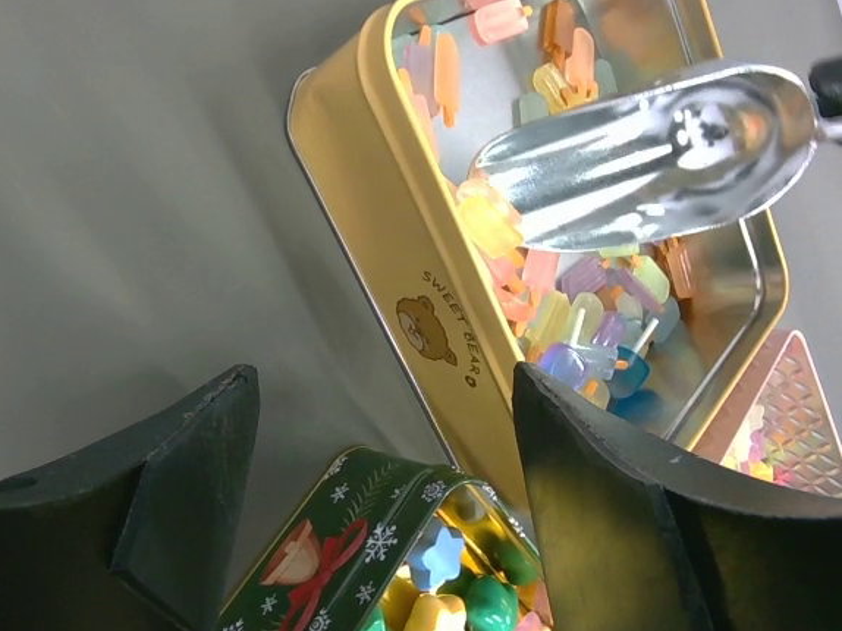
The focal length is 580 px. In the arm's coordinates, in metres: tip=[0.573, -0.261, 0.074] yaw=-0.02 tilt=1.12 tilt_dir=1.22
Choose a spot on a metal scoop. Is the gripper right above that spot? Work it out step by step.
Metal scoop: pixel (687, 156)
Where the gripper would land: (310, 380)
Error right in the picture ~ 0.112 m
Error up in the picture ~ 0.078 m
Picture right, in the arm's axes = (cos(yaw), sin(yaw)) = (cos(-0.02), sin(-0.02)) = (1.000, -0.020)
Picture up, in the arm's axes = (-sin(yaw), cos(yaw)) = (0.020, 1.000)
Move = error right * picture right + error up * picture up = 0.112 * (1.000, -0.020) + 0.078 * (0.020, 1.000) = (0.114, 0.076) m
New position = tip + move = (0.573, -0.261) + (0.114, 0.076) = (0.687, -0.185) m
Distance to move = sqrt(0.114**2 + 0.076**2) = 0.137 m
Lined up (within 0.02 m)? 0.137 >= 0.02, so no
